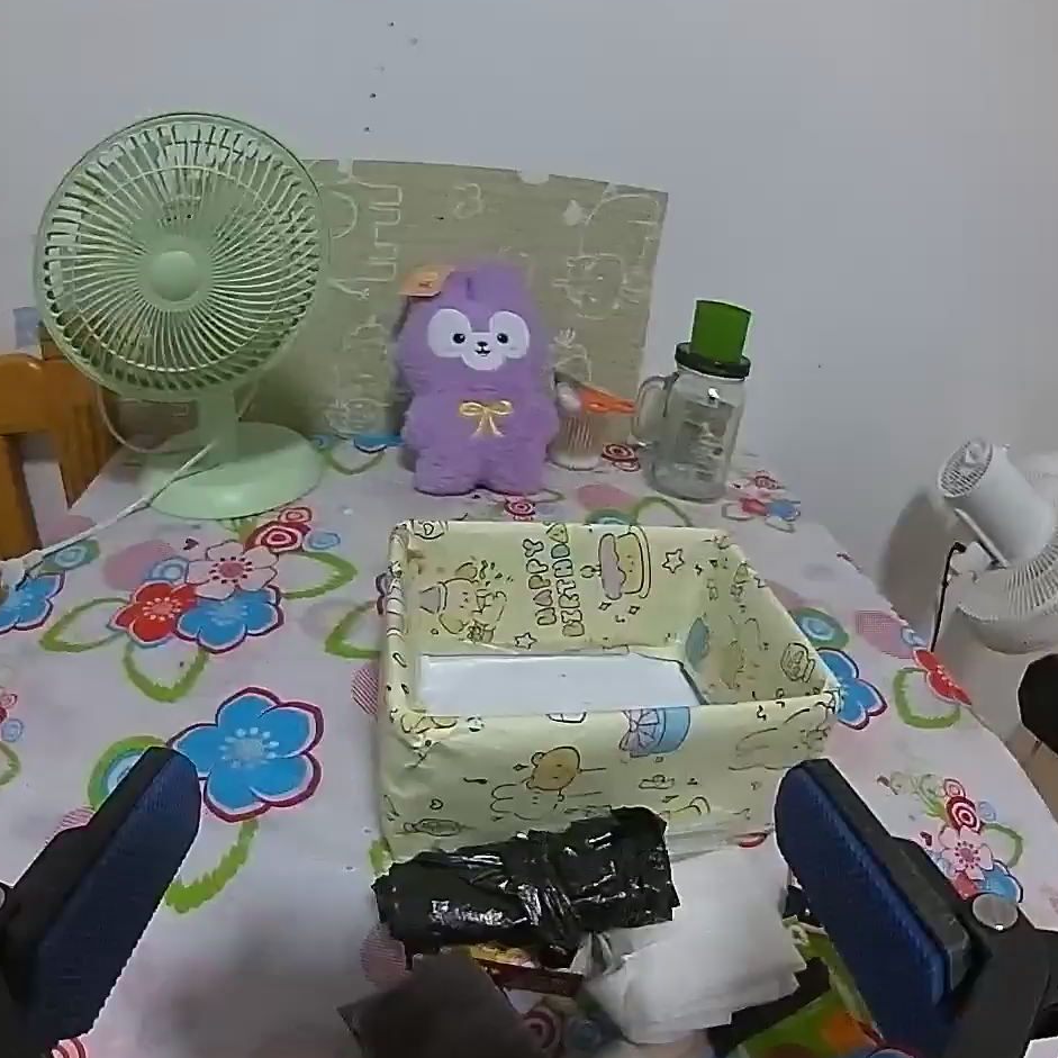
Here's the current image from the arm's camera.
Prompt: Order the yellow cartoon-print box at 596,760 and the green desk fan at 180,310 by distance to the camera: which is closest?
Response: yellow cartoon-print box

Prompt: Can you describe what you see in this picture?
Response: Two blue-padded gripper fingers face an open, pale yellow patterned box and some wrappers on a flowery cloth, with a green fan, a purple plush toy and a glass jar mug behind.

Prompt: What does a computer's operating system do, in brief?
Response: Manages hardware and runs programs

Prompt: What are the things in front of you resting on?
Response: A table with a floral cloth

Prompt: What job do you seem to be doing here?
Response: Possibly clearing up the loose wrappers and papers by the open container.

Prompt: What depth does the camera see the purple plush at 472,383 at (cm)?
Response: 58.8

Prompt: When you look at this photo, can you tell me which of the two, the green lid at 721,332 or the white floor fan at 1029,546, is positioned farther away from the camera that took it?
Response: white floor fan

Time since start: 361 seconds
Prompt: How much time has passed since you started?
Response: 361 seconds

Prompt: Give me the range from the camera to the object at 450,1052. Give it in cm.
Response: 19.0

